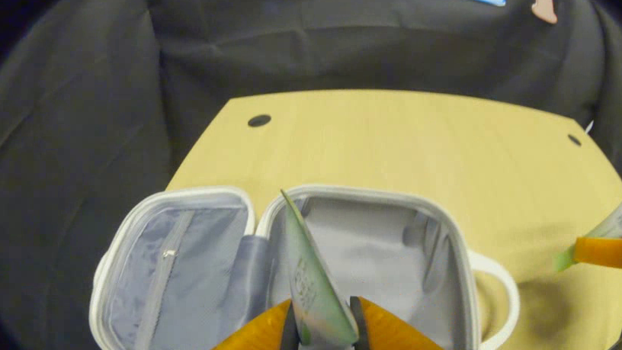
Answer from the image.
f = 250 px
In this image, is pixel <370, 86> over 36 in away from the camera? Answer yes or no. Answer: no
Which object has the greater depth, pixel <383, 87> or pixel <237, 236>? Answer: pixel <383, 87>
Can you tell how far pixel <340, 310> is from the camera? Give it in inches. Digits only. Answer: 3.6
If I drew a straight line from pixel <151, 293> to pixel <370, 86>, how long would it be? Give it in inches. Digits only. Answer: 31.8
